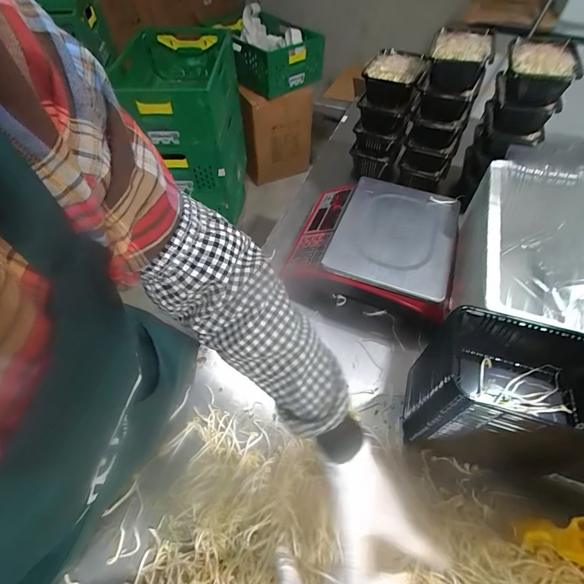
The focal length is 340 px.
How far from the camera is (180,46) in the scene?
1638mm

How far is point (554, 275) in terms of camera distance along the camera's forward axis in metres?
0.635

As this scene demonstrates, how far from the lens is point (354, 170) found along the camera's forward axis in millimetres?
966

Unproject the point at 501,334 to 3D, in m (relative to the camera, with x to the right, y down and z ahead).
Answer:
(0.280, 0.057, 0.453)

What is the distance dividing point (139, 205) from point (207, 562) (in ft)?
1.475

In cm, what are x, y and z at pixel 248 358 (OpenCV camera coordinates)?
(-4.3, 6.5, 33.5)

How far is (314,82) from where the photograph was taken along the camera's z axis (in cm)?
194.7

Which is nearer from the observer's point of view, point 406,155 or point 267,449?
point 267,449

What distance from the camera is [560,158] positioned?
62.8 cm

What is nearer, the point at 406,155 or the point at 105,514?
the point at 105,514

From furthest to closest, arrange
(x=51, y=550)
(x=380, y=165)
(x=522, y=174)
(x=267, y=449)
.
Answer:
(x=380, y=165) > (x=522, y=174) > (x=267, y=449) > (x=51, y=550)

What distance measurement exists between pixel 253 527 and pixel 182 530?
0.328 ft

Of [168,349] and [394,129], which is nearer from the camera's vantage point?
[168,349]

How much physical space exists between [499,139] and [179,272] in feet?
2.615

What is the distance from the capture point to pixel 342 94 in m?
1.838

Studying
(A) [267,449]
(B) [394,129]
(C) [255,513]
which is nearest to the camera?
(C) [255,513]

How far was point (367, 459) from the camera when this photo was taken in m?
0.350

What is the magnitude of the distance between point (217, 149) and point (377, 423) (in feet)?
3.987

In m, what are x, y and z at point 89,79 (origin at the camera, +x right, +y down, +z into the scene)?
(-0.123, -0.130, 0.208)

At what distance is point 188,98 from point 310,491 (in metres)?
1.321

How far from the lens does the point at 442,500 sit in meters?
0.484

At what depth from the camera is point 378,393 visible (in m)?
0.585

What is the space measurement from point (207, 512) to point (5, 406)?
1.226 ft
